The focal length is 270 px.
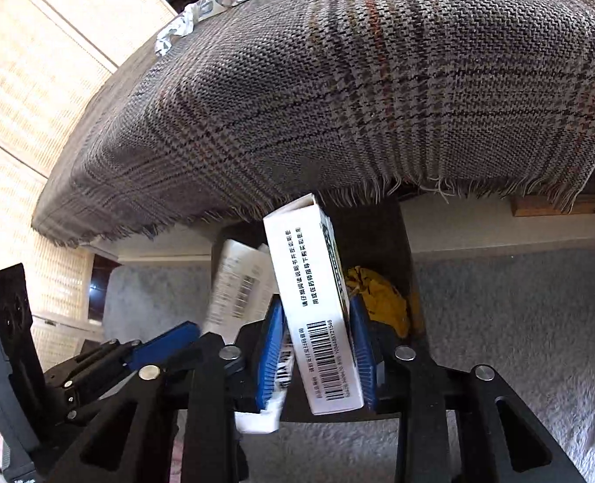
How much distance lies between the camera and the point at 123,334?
0.68 m

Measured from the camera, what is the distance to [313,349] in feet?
0.35

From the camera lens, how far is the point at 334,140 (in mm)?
145

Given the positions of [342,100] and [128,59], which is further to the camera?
[128,59]

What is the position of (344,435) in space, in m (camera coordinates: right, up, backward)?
(0.070, -0.314, -0.347)

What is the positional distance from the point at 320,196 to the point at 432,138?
10.1 cm

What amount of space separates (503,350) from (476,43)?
39.7cm

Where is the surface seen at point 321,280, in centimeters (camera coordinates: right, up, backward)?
(1.0, -1.6, -10.9)

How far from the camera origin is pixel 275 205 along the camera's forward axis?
9.01 inches

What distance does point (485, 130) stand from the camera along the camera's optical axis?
0.11 metres

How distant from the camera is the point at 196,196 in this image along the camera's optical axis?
0.748 ft

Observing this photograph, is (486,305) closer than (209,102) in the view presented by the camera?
No

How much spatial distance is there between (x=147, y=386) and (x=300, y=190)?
0.17 m

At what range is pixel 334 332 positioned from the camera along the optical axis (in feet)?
0.35

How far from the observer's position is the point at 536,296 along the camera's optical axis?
0.28 meters

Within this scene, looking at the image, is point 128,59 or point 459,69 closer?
point 459,69

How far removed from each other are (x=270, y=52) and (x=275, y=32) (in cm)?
1.2

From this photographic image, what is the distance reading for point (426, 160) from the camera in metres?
0.15

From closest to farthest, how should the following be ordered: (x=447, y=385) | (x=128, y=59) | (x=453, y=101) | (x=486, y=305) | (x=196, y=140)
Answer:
(x=447, y=385), (x=453, y=101), (x=196, y=140), (x=486, y=305), (x=128, y=59)

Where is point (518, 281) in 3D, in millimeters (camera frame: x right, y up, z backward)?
(329, -62, -301)

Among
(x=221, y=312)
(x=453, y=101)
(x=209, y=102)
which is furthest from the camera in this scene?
(x=221, y=312)

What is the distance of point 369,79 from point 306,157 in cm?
7.2

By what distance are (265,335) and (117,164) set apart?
18.8cm
